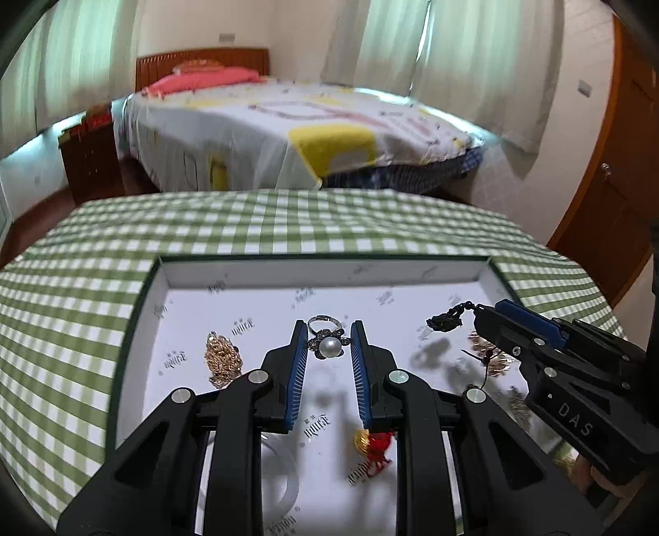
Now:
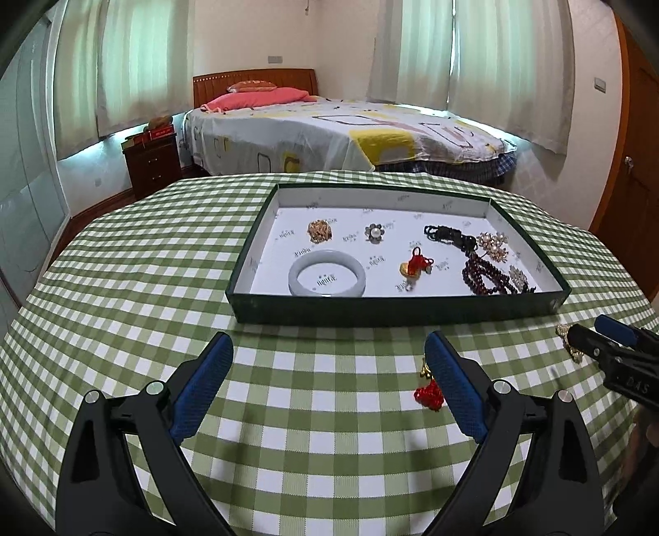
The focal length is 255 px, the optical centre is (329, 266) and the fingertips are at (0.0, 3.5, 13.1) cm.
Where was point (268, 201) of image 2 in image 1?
[145, 293]
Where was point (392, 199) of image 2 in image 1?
[344, 271]
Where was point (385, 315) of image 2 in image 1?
out of view
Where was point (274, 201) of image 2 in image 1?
[156, 287]
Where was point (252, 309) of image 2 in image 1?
out of view
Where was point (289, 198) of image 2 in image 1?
[182, 276]
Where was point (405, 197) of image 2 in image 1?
[366, 268]
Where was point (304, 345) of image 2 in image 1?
out of view
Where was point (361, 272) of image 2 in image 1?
[290, 466]
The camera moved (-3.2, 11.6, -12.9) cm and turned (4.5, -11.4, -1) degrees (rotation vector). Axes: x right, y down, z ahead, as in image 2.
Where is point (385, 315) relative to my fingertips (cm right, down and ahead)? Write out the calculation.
Same point in image 1: out of view, so can't triangulate
Depth ≈ 18.1 cm
Right of the camera ≈ 4.1 cm
Down from the camera ≈ 3.6 cm
From the fingertips = (right, down, depth) - fingertips = (4.1, 3.6, 18.1) - (0.0, 3.5, 13.1) = (4.1, 0.1, 5.0) cm
Would the fingertips close on that exact spot? no
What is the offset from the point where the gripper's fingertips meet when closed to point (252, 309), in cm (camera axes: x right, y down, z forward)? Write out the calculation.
Same point in image 1: out of view, so can't triangulate
Depth ≈ 17.8 cm
Right of the camera ≈ -5.6 cm
Down from the camera ≈ 3.1 cm
From the fingertips = (right, down, depth) - fingertips = (-5.6, 3.1, 17.8) - (0.0, 3.5, 13.1) = (-5.6, -0.4, 4.7) cm
Would the fingertips close on that exact spot? no
